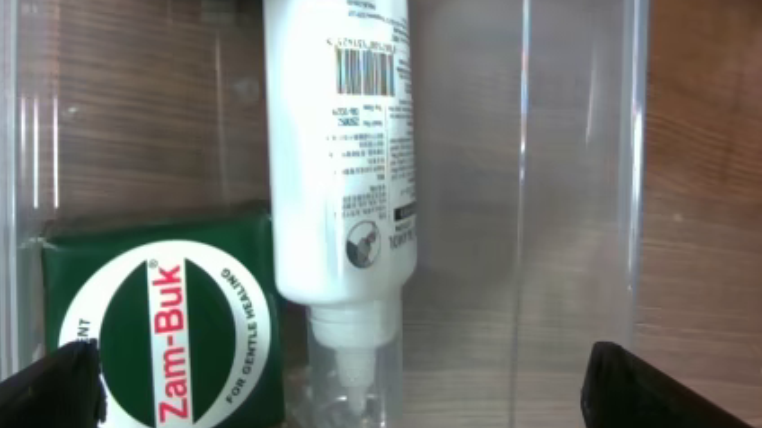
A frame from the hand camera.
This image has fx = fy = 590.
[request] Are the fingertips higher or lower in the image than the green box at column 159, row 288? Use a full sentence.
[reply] The fingertips are lower in the image.
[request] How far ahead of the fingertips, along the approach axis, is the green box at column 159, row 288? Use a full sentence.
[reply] The fingertips would draw level with the green box at column 159, row 288 after a forward move of 5.0cm.
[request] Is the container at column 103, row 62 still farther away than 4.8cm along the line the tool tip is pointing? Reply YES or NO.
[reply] YES.
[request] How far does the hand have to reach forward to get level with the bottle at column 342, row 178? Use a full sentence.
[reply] Looking down the gripper's axis, the fingertips are behind the bottle at column 342, row 178 by 6.7cm.
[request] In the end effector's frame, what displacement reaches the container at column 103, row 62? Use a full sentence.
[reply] In the end effector's own frame, reaching the container at column 103, row 62 takes a move of 7.3cm left, 2.3cm up and 10.0cm forward.
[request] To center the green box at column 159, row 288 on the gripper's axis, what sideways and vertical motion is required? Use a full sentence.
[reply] Aligning the claw with the green box at column 159, row 288 in gripper coordinates takes 4.8cm left and 2.2cm down.
